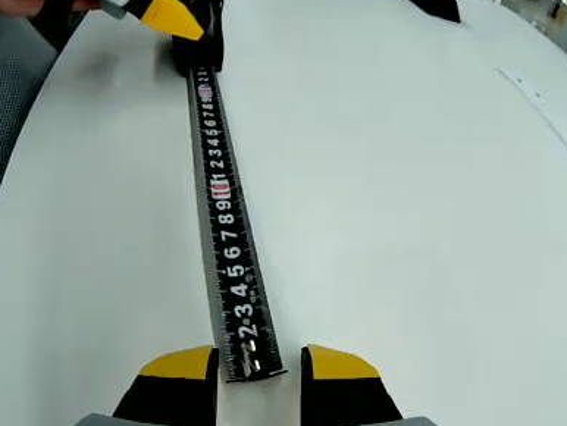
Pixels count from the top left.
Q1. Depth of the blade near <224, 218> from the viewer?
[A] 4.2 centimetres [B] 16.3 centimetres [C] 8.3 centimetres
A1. [B] 16.3 centimetres

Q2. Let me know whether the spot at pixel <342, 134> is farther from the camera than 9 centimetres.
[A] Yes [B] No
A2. [A] Yes

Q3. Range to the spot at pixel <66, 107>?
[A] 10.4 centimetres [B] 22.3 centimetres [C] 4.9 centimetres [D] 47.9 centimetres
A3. [B] 22.3 centimetres

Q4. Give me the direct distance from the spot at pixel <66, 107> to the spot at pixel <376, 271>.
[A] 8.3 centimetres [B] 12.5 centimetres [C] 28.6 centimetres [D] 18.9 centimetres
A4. [C] 28.6 centimetres

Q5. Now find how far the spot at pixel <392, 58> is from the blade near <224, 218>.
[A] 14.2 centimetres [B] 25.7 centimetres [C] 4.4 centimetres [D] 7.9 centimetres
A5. [B] 25.7 centimetres

